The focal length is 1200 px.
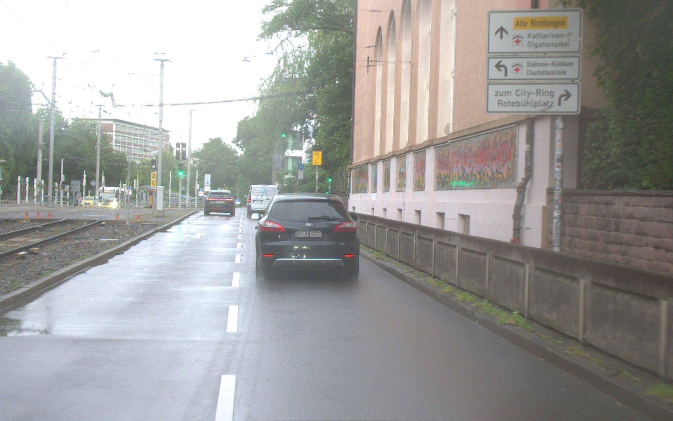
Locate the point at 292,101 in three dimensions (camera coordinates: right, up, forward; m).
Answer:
(-2.58, 6.47, 74.78)

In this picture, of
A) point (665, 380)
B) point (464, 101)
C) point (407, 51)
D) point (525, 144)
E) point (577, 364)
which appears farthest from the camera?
point (407, 51)

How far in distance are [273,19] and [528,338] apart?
2231 inches

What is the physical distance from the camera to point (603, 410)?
842cm

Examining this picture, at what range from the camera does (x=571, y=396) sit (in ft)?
29.8

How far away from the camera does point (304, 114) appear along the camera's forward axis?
7244 centimetres

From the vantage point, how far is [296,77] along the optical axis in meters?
77.6

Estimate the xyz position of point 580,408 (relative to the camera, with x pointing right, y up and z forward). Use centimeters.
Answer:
(177, -145, 864)

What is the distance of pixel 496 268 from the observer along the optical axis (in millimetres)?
15281

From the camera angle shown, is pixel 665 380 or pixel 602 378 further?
pixel 602 378

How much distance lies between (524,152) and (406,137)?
19.0 meters

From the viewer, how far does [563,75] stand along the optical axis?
61.2ft

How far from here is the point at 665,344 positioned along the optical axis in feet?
29.7

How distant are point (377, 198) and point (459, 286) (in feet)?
105

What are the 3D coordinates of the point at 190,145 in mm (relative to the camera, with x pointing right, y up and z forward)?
(-9108, 3844, 76070)

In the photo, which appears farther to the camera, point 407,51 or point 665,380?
point 407,51

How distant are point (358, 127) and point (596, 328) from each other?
55.6 meters

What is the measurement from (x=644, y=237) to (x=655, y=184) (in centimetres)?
115

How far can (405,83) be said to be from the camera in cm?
4563

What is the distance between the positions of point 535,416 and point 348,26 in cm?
5899

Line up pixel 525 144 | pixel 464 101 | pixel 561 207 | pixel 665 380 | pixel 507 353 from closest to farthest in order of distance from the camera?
pixel 665 380 < pixel 507 353 < pixel 561 207 < pixel 525 144 < pixel 464 101

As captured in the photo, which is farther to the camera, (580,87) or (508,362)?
(580,87)

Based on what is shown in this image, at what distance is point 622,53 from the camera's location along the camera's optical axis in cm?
1805
